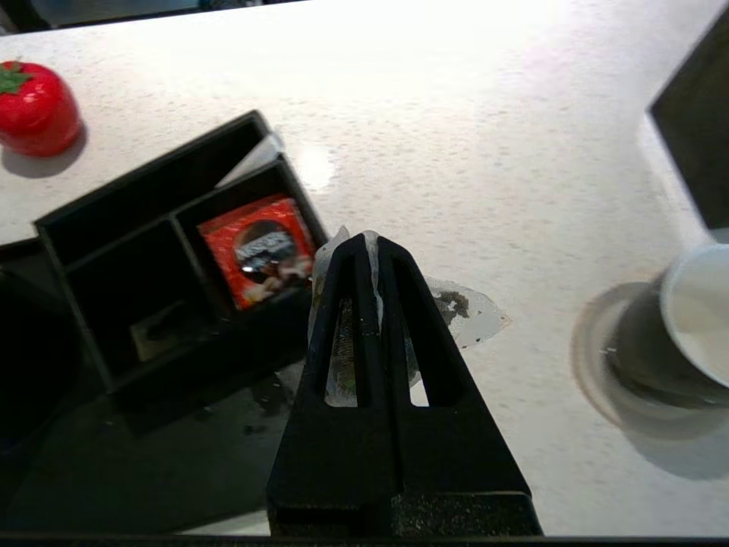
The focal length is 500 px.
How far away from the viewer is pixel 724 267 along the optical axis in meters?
0.301

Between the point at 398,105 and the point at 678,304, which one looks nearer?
the point at 678,304

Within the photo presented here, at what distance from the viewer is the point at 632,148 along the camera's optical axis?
1.483 ft

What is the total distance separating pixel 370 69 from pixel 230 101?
0.456 ft

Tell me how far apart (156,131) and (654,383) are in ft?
1.459

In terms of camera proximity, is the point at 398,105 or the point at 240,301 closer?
the point at 240,301

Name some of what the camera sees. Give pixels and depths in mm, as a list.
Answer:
- black organiser box [146, 227]: 309 mm
- red packet [259, 250]: 334 mm

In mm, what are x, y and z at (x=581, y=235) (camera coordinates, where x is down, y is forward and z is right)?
(-32, 417, 177)

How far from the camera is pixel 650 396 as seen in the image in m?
0.365

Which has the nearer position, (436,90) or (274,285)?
(274,285)

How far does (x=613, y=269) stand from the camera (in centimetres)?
40.6

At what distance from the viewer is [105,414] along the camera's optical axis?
1.123 ft

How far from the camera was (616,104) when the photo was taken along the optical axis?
1.541 feet

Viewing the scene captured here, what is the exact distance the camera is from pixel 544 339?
381mm

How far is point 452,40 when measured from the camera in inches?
19.57

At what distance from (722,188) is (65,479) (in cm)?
53.0

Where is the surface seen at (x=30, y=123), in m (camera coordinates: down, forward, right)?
(-0.124, 0.385, -0.276)

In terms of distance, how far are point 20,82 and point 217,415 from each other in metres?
0.314
